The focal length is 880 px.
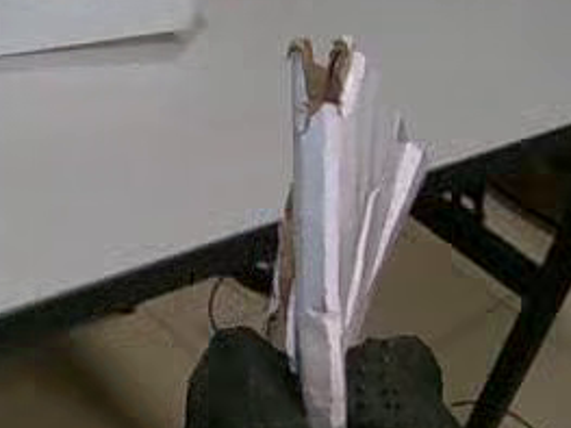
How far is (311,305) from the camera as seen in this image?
0.084 meters

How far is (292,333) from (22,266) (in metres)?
0.197

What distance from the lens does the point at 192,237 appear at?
29.4cm

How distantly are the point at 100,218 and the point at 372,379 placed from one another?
0.223 m

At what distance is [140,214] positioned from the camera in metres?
0.298

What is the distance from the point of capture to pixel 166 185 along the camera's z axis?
0.315 meters

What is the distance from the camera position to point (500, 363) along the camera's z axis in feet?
2.465

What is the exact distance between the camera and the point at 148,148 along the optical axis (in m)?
0.333

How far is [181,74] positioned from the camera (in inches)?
15.11

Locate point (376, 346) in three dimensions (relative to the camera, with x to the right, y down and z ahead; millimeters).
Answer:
(9, 13, 88)

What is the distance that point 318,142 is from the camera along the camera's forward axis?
8.6 cm

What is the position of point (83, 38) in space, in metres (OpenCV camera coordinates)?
(-0.087, -0.075, 0.381)

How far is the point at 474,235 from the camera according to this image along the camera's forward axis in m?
0.725

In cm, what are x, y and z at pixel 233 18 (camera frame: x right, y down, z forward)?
(-2.7, -9.5, 44.4)
